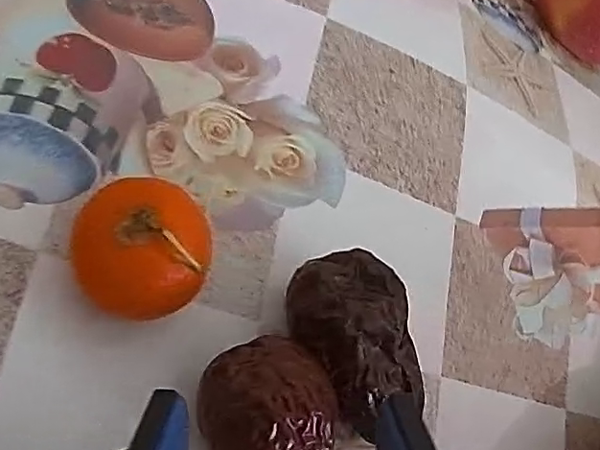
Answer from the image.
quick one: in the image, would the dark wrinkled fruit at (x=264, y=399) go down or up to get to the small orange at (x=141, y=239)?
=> up
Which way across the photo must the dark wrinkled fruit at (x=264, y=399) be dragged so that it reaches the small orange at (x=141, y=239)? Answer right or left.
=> left
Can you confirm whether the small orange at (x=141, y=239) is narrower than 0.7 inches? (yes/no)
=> no
